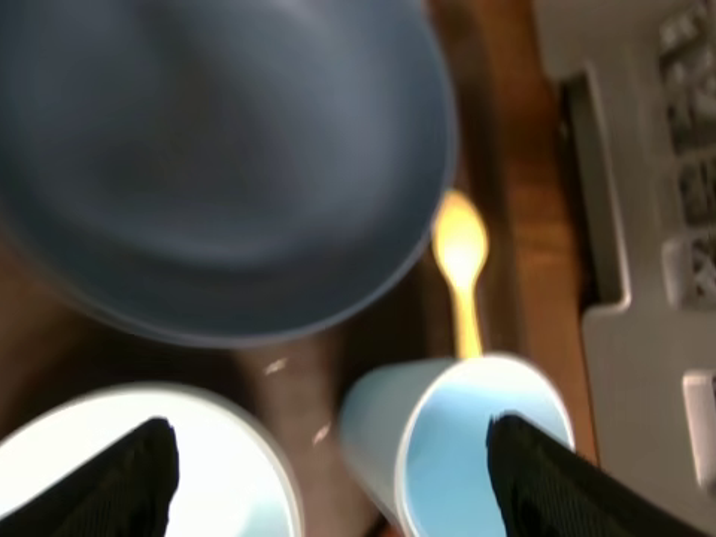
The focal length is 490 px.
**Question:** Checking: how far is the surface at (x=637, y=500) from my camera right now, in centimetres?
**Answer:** 6.3 centimetres

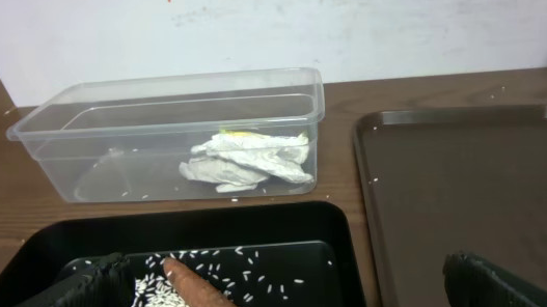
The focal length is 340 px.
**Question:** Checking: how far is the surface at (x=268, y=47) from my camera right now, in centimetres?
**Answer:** 57.5 centimetres

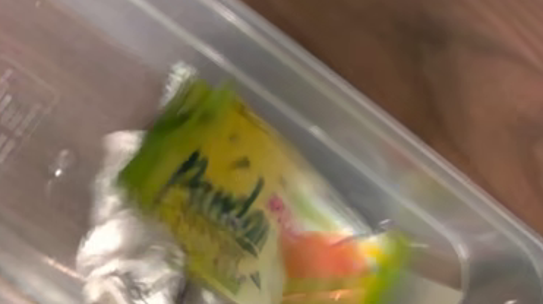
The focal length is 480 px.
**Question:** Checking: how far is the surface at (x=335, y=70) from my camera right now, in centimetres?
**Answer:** 24.0 centimetres

